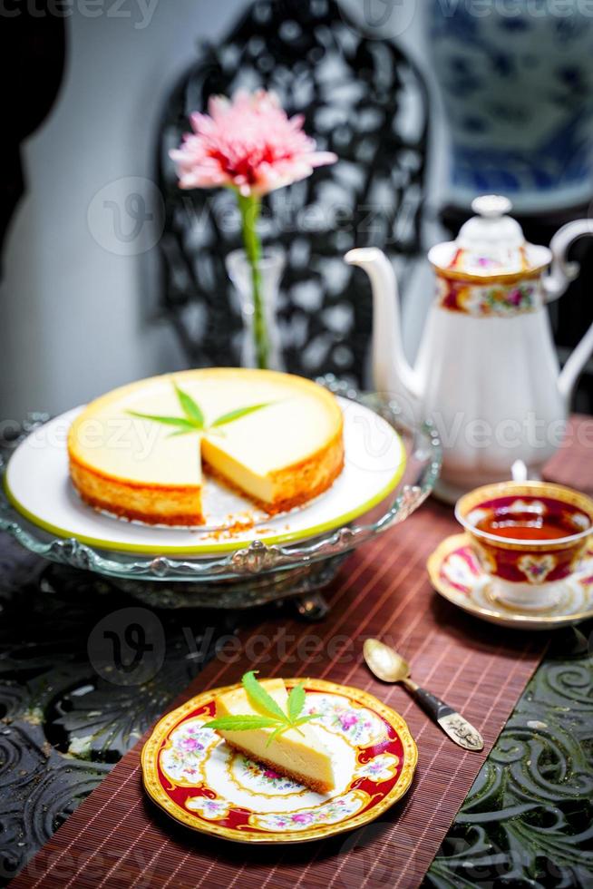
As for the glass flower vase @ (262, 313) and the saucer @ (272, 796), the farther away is the glass flower vase.
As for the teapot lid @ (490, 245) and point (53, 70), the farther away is point (53, 70).
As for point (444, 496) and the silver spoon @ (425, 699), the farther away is point (444, 496).
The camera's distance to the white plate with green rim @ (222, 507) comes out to 122 cm.
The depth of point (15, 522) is 123 cm.
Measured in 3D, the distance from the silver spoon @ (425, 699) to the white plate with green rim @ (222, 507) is 22 cm.
